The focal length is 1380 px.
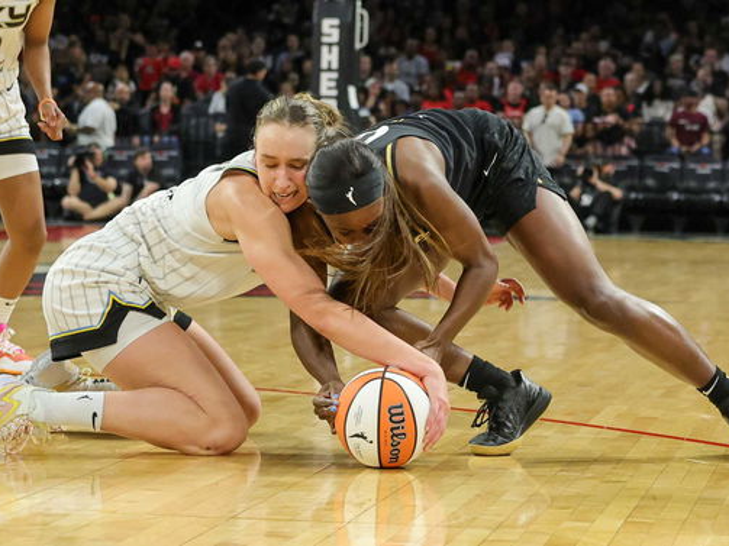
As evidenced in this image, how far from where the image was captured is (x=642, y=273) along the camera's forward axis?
10866 mm

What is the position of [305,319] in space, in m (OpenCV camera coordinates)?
(-0.17, 0.13, 3.97)

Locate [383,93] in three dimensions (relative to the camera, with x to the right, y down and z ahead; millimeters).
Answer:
(235, -2246, 17250)

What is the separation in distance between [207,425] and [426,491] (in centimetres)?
79

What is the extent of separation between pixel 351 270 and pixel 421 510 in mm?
807

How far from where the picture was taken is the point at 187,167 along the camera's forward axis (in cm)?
1647

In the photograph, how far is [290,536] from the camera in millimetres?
3248

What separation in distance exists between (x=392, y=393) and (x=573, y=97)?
1293 centimetres

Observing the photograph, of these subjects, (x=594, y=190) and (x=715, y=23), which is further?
(x=715, y=23)

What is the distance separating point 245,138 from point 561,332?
635 cm

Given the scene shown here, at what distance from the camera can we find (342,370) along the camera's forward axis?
6059mm

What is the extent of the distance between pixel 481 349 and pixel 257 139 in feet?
9.61

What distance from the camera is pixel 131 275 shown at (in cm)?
431

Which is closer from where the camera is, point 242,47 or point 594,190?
point 594,190

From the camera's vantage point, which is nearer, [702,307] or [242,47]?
[702,307]

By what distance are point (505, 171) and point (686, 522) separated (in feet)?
4.54

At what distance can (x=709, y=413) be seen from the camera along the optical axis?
5.07 metres

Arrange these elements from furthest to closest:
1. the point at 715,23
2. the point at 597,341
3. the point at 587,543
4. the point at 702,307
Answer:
1. the point at 715,23
2. the point at 702,307
3. the point at 597,341
4. the point at 587,543

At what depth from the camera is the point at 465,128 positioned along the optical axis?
14.4ft

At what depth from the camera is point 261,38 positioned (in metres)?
20.0

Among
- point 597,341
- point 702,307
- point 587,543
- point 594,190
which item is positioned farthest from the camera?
point 594,190

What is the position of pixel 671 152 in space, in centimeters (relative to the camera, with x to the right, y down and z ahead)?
(348, -136, 1564)

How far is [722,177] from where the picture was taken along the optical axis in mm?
15334
